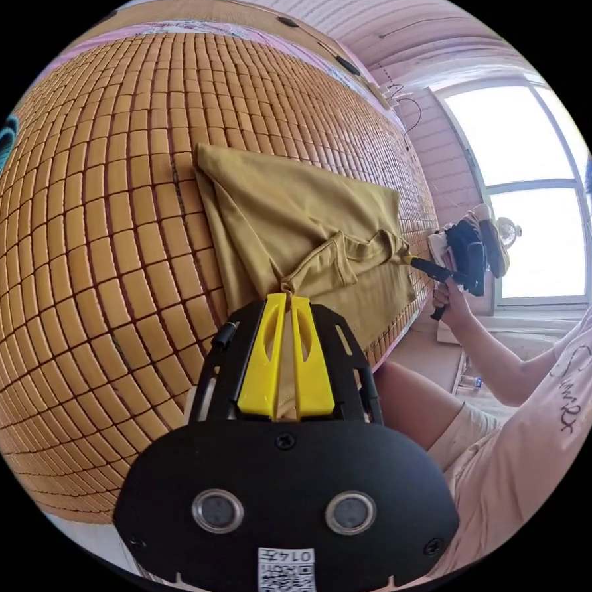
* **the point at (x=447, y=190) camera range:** 1.4 m
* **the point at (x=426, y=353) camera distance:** 1.9 m
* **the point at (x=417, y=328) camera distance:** 2.4 m
